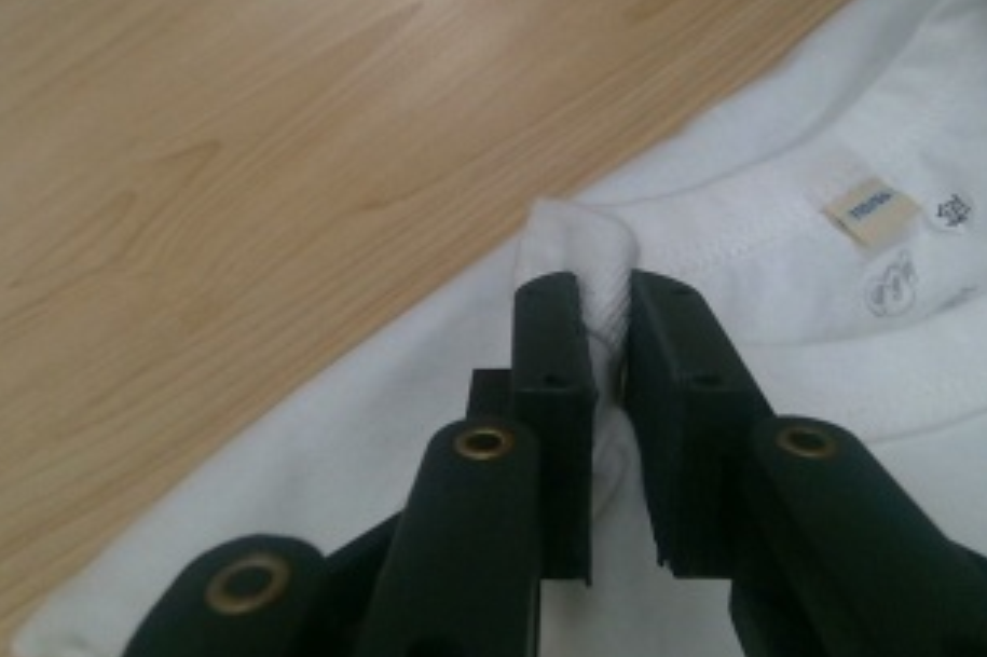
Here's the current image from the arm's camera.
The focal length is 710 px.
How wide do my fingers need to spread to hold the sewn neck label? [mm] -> 12 mm
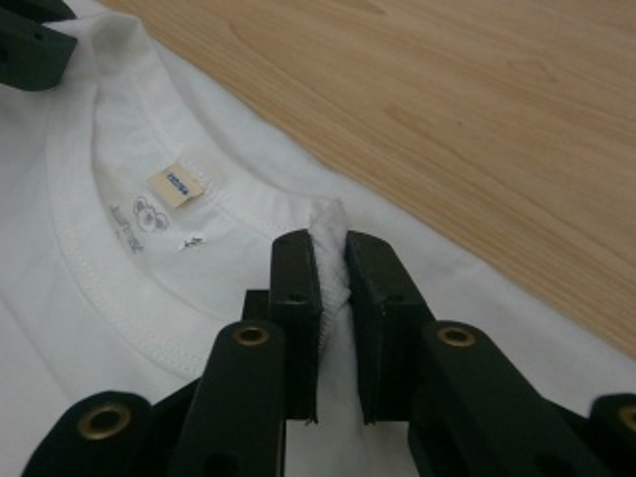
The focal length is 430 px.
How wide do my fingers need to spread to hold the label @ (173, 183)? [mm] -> 12 mm
